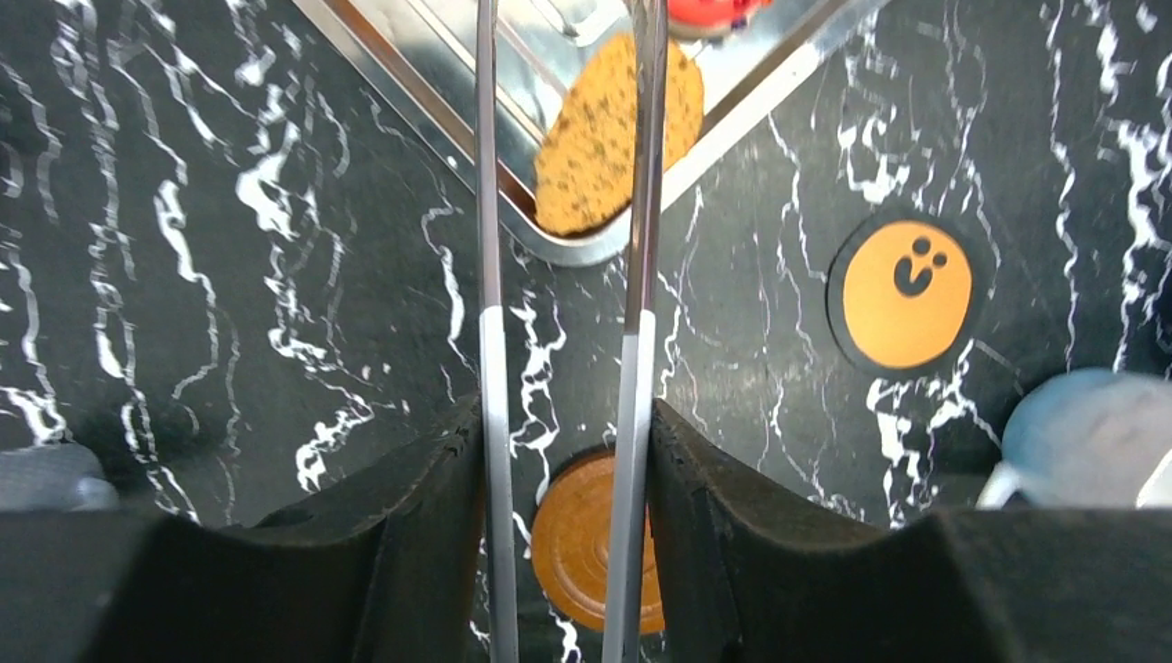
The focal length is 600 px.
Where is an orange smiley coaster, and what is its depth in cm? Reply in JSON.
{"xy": [905, 270], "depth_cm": 30.6}
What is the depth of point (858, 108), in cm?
29.4
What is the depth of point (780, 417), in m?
0.325
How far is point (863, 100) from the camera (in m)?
0.294
